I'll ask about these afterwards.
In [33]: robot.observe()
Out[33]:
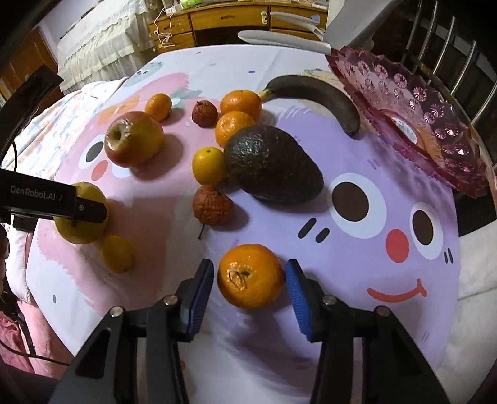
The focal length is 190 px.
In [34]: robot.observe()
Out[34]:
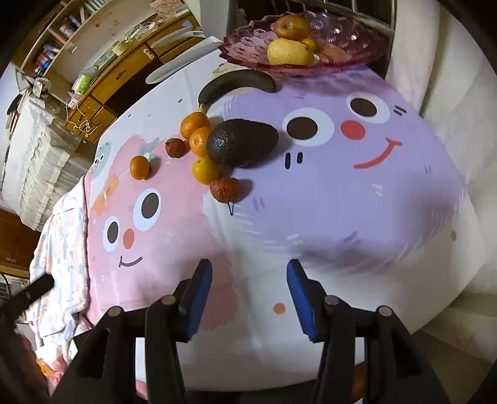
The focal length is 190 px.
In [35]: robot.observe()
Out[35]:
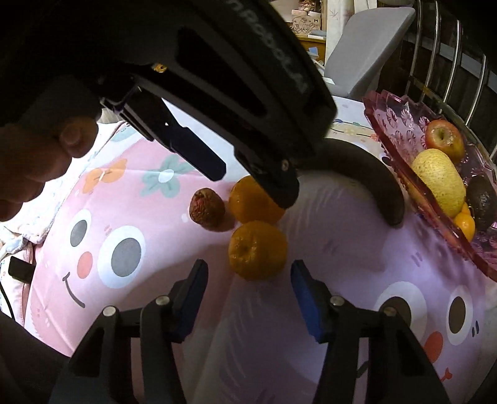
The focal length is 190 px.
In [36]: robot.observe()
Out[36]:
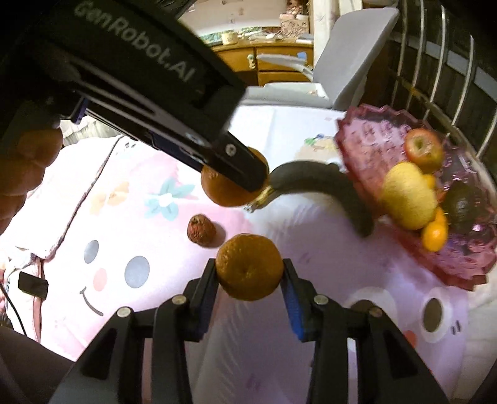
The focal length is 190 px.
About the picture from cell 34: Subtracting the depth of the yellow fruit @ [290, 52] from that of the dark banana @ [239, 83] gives seven centimetres.
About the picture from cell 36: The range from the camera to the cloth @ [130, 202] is twenty-five centimetres.
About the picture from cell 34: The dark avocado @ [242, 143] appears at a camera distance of nineteen centimetres.
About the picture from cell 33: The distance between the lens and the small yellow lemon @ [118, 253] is fourteen centimetres.
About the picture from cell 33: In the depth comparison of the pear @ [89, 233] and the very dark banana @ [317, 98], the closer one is the pear.
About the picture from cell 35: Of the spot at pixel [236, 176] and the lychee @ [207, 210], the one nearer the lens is the lychee @ [207, 210].
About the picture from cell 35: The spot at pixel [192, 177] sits twenty centimetres from the camera.
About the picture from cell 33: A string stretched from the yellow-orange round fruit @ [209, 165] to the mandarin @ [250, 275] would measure nine centimetres.
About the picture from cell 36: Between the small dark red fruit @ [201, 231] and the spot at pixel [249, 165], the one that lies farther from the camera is the small dark red fruit @ [201, 231].
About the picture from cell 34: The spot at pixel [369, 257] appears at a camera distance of sixteen centimetres.
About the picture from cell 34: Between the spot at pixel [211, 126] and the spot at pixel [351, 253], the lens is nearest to the spot at pixel [351, 253].
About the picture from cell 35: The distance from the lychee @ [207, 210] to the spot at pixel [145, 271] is eight centimetres.
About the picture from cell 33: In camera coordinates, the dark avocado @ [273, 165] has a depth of thirteen centimetres.
